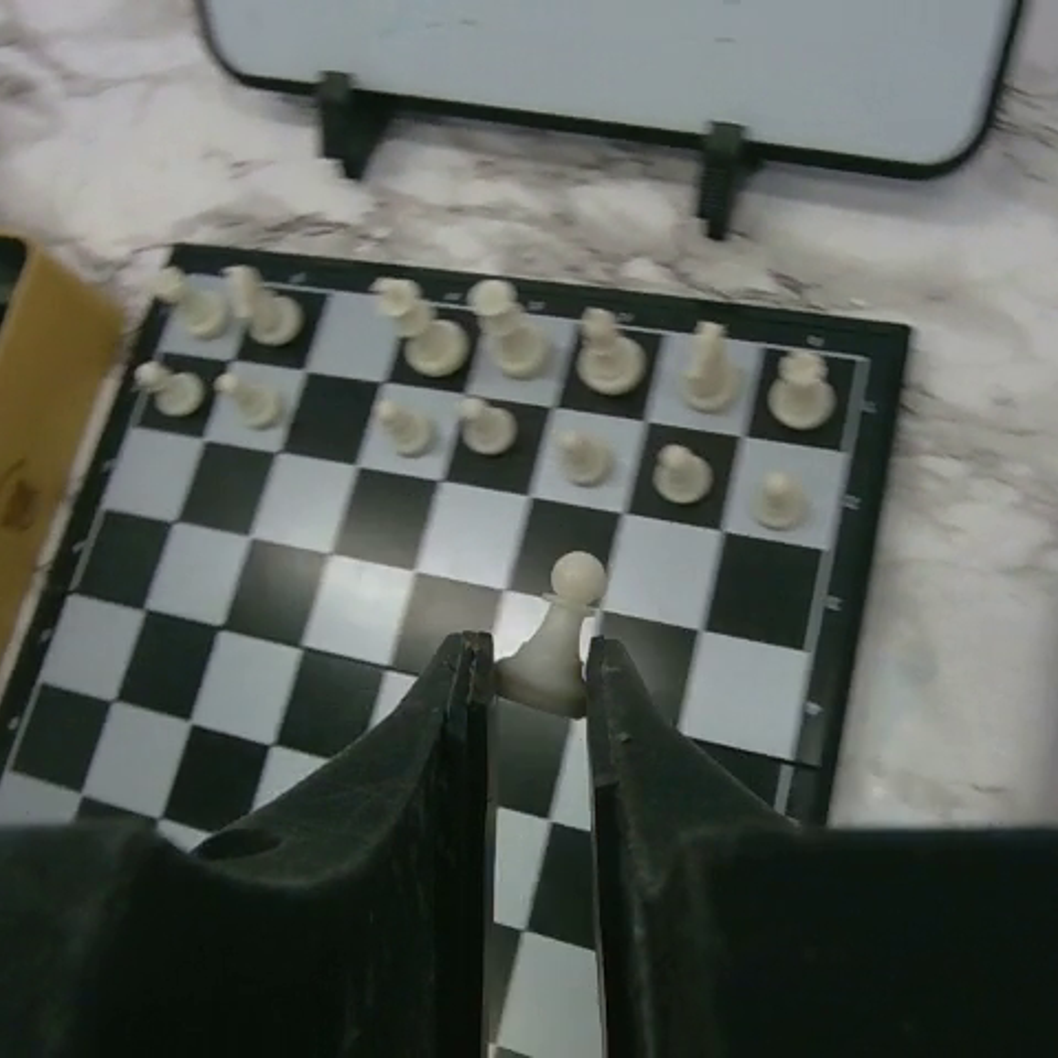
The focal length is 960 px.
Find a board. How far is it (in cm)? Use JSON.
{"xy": [278, 563], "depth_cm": 32.5}
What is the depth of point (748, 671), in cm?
28.3
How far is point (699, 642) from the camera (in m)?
0.288
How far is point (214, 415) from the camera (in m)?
0.348
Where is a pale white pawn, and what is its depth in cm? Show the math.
Location: (199, 309)
Edges: (160, 271), (221, 331)
Span in the image = sqrt((221 - 160)**2 + (331 - 271)**2) = 86 px
Real span ~ 3.0 cm
Depth = focal length * real span / span in the image = 960 * 3.0 / 86 = 33.5 cm
